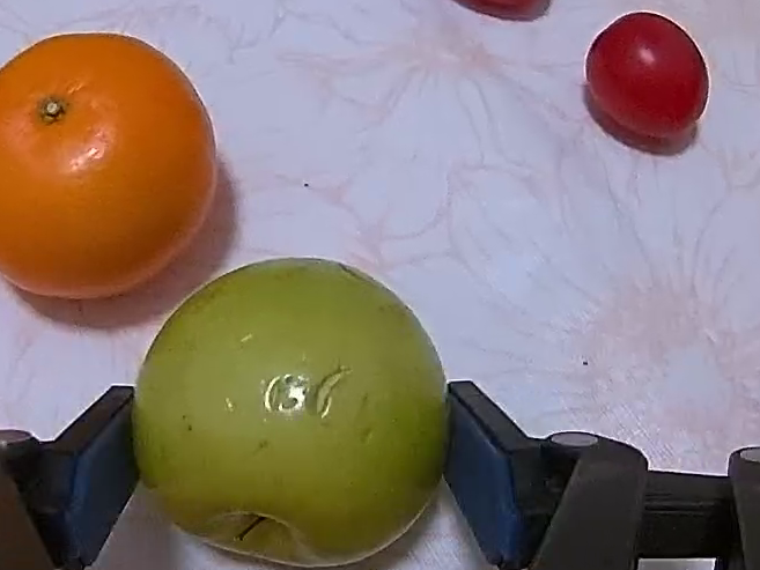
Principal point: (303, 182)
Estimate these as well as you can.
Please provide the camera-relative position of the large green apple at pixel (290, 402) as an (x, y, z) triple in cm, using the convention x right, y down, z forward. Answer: [-0.1, 2.8, 12.4]
